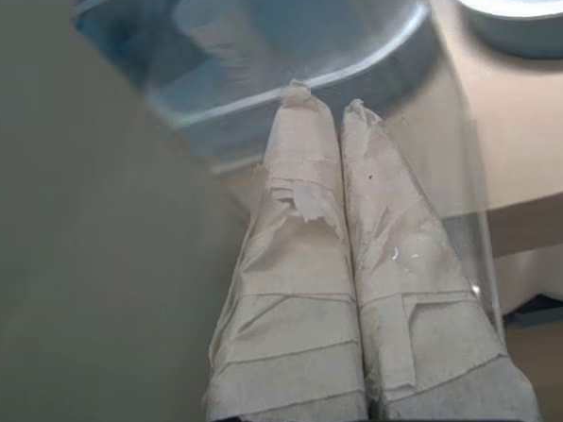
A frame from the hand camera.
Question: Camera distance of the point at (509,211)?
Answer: 18.8 inches

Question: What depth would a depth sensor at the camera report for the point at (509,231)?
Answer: 20.0 inches

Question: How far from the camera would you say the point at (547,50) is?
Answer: 19.8 inches

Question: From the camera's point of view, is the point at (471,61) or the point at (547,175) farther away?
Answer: the point at (471,61)

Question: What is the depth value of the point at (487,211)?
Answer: 18.9 inches

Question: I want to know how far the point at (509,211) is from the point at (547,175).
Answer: 1.5 inches

